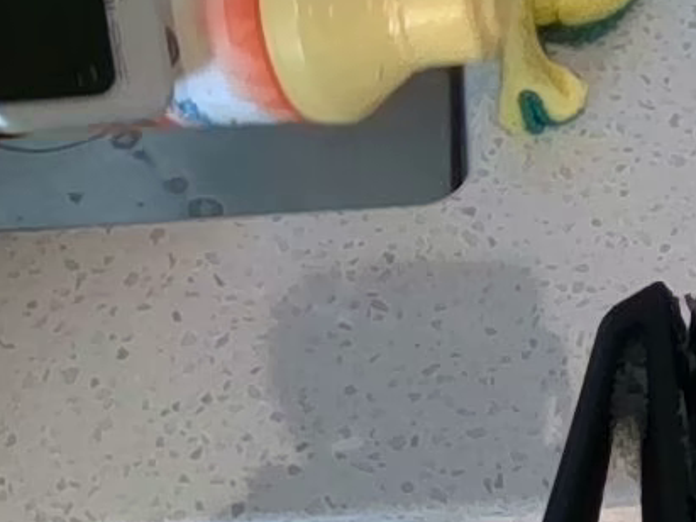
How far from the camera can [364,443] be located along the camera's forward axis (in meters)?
0.290

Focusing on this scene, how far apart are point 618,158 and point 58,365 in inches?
6.76

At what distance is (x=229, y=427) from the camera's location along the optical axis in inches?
11.89

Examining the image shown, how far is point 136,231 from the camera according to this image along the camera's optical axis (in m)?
0.352

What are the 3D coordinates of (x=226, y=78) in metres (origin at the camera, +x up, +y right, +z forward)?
(0.044, -0.028, 0.286)

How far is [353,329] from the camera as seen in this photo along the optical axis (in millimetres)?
312

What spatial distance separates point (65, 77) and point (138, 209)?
0.356 feet

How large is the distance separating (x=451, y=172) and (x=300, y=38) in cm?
8.2

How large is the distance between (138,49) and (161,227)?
0.084 m

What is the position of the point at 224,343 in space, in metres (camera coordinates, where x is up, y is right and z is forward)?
(-0.023, -0.033, 0.318)

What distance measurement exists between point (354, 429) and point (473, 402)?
0.106ft

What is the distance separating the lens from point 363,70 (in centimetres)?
28.3

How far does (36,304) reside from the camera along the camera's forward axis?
0.341 meters

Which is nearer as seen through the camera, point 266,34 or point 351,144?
point 266,34

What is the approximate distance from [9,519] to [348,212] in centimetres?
12.6

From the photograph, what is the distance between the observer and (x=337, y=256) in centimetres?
32.8

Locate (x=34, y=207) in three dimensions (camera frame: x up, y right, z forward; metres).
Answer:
(0.016, -0.096, 0.377)

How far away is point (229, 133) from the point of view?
0.384 meters

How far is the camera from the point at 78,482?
0.994 feet
